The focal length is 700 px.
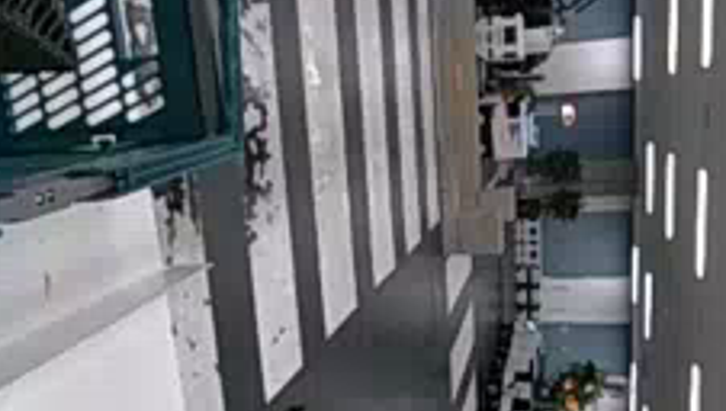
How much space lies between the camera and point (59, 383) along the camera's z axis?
44.9cm

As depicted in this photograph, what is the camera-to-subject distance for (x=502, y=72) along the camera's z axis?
9908mm

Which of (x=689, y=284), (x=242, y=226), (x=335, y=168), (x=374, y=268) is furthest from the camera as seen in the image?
(x=689, y=284)

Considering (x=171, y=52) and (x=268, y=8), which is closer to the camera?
(x=171, y=52)

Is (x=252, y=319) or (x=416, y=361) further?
(x=416, y=361)

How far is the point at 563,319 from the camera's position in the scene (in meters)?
13.563

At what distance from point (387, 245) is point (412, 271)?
792 mm

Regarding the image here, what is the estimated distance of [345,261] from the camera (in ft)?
11.880

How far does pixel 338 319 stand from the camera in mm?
3468

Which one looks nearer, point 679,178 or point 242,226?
point 242,226

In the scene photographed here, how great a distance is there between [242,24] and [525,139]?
23.179 ft

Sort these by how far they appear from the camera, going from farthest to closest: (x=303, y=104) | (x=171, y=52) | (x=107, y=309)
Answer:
(x=303, y=104), (x=107, y=309), (x=171, y=52)

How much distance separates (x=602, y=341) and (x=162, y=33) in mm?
14004

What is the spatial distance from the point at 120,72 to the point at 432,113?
5.900 meters

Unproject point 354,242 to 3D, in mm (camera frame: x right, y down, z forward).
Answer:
(-50, 206, 3807)

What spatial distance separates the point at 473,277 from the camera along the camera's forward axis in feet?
29.102

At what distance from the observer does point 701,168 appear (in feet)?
26.464

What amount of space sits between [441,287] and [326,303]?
333.9 centimetres

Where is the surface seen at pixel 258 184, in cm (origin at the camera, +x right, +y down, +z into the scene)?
(-39.4, -7.5, 261.2)

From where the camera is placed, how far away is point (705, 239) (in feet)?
25.536

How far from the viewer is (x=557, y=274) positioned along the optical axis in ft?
44.643

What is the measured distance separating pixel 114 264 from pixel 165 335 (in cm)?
8.9

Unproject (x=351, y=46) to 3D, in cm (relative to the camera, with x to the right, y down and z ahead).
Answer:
(-6.8, -86.1, 388.7)
